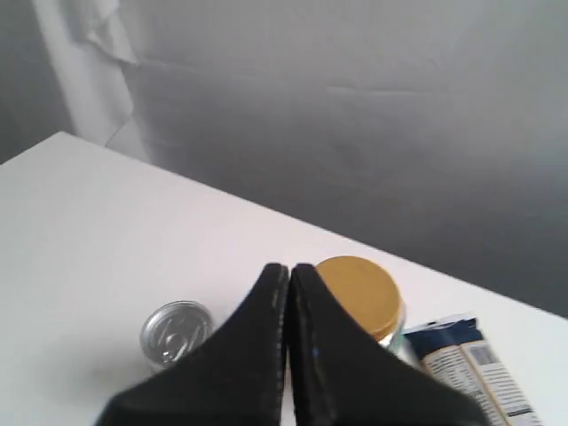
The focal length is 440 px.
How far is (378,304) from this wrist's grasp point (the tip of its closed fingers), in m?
0.318

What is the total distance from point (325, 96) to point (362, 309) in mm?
498

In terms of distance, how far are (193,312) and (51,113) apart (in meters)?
0.790

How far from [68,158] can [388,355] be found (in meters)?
0.911

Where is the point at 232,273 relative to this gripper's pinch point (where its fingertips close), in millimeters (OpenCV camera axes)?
(-76, 83, 525)

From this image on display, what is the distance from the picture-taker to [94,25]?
887 millimetres

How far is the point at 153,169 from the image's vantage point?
836mm

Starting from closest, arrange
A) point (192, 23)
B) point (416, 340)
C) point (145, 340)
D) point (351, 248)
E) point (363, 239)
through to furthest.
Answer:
point (145, 340)
point (416, 340)
point (351, 248)
point (192, 23)
point (363, 239)

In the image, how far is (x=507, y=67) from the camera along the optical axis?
648 mm

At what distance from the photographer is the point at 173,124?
3.502 ft

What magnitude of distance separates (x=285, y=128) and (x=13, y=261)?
0.536 metres

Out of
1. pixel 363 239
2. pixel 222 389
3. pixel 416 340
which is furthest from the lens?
pixel 363 239

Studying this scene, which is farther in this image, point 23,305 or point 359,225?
point 359,225

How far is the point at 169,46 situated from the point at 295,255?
1.723 ft

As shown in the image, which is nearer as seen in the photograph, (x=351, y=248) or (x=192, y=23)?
(x=351, y=248)

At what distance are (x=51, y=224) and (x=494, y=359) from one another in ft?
2.235

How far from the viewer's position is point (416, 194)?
34.74 inches

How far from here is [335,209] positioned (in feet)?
3.324

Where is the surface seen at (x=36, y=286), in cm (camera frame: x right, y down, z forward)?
(-35.3, 13.1, 63.3)

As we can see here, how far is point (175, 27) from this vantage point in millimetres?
864

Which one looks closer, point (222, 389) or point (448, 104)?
point (222, 389)

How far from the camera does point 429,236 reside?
3.094 feet

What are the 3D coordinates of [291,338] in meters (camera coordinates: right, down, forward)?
(0.002, 0.034, 0.104)

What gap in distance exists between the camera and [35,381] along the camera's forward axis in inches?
20.80

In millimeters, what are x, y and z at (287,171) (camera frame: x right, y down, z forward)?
(10, -53, 998)

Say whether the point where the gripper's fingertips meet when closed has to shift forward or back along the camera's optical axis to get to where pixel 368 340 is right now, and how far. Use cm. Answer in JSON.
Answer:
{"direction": "back", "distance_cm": 4.2}

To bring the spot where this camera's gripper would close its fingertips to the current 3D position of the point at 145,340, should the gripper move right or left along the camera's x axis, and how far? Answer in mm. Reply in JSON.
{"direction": "left", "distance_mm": 138}
